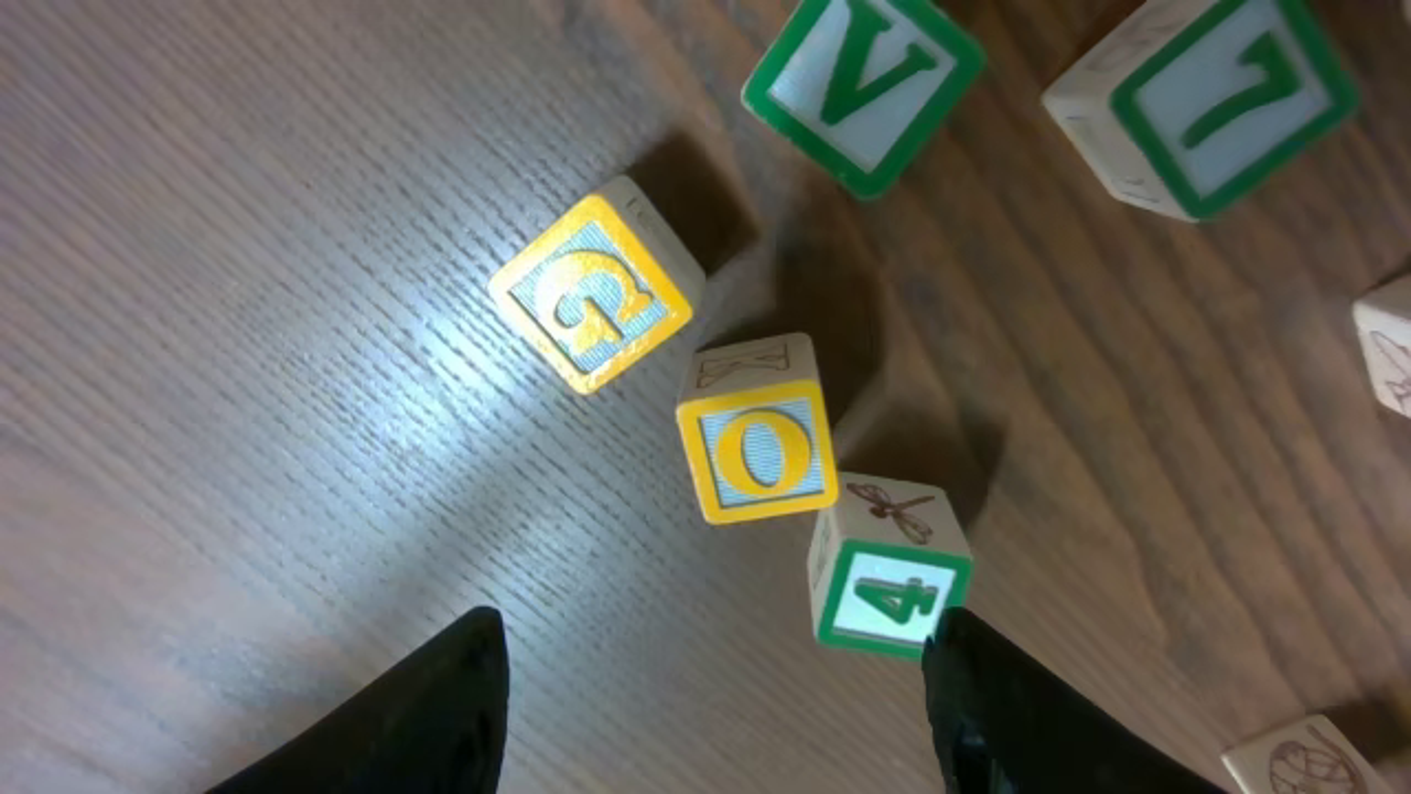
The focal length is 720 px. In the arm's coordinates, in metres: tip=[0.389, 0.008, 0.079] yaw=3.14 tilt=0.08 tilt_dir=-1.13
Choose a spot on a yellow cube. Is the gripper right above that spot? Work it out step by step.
Yellow cube: at (600, 287)
Where the gripper would land: (715, 456)
Offset right in the picture ≈ -0.022 m
Offset up in the picture ≈ 0.035 m
Picture right, in the arm's axes = (cos(yaw), sin(yaw)) = (cos(3.14), sin(3.14)) = (-1.000, 0.002)
Picture up, in the arm's axes = (-sin(yaw), cos(yaw)) = (-0.002, -1.000)
Move = offset right * picture right + offset up * picture up = -0.022 * (-1.000, 0.002) + 0.035 * (-0.002, -1.000) = (0.022, -0.035) m
Goal = tip + move = (0.389, 0.008) + (0.022, -0.035) = (0.411, -0.027) m
Length of the move = sqrt(0.022^2 + (-0.035)^2) = 0.041 m
Lined up (within 0.02 m)? 0.041 >= 0.02, so no
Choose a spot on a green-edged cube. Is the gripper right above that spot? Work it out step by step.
Green-edged cube: at (889, 552)
Where the gripper would land: (715, 456)
Offset right in the picture ≈ 0.038 m
Offset up in the picture ≈ -0.022 m
Picture right, in the arm's axes = (cos(yaw), sin(yaw)) = (cos(3.14), sin(3.14)) = (-1.000, 0.002)
Picture up, in the arm's axes = (-sin(yaw), cos(yaw)) = (-0.002, -1.000)
Move = offset right * picture right + offset up * picture up = 0.038 * (-1.000, 0.002) + (-0.022) * (-0.002, -1.000) = (-0.038, 0.022) m
Goal = tip + move = (0.389, 0.008) + (-0.038, 0.022) = (0.351, 0.030) m
Length of the move = sqrt((-0.038)^2 + 0.022^2) = 0.044 m
Lined up (within 0.02 m)? 0.044 >= 0.02, so no
